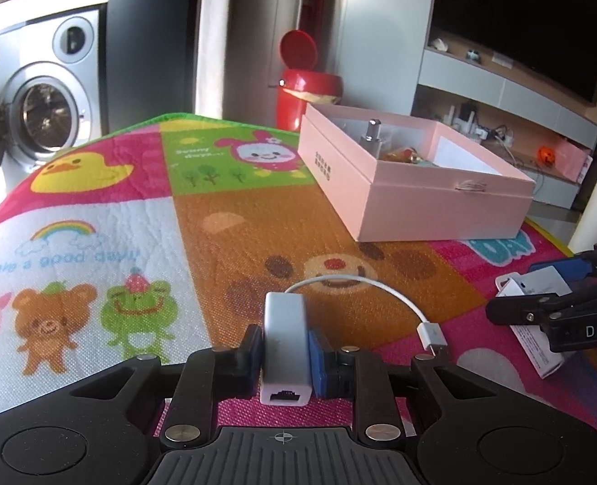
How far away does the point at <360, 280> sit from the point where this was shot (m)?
About 0.228 metres from the camera.
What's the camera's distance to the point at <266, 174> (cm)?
Roughly 35.6 centimetres.
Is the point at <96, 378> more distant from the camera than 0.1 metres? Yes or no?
no
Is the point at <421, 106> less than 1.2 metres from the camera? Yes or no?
no
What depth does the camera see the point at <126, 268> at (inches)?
About 8.1 inches from the camera.
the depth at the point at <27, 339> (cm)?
It's about 13.6 centimetres away.
